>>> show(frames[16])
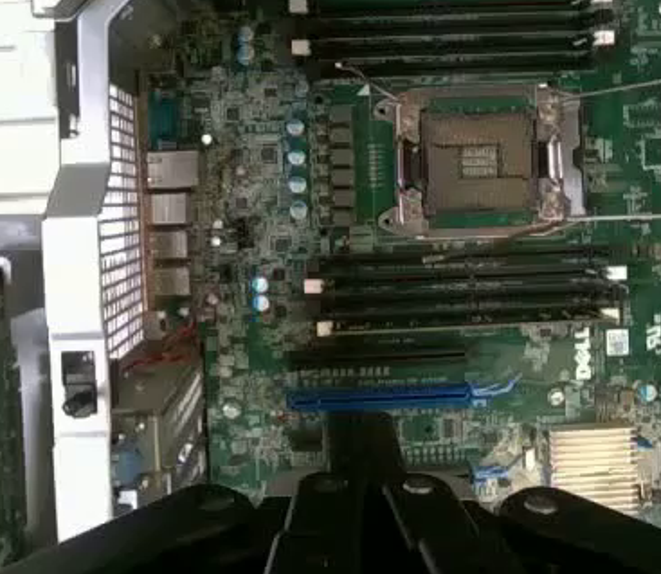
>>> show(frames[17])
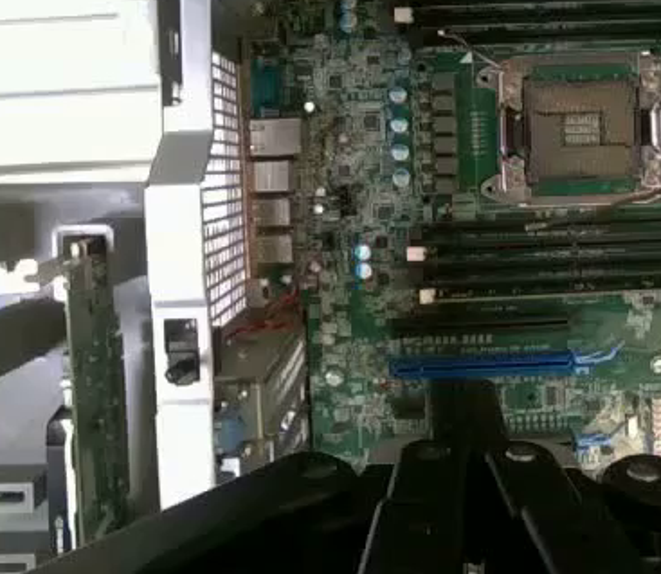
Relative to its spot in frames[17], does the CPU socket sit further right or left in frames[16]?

Left

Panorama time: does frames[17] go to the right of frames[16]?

No

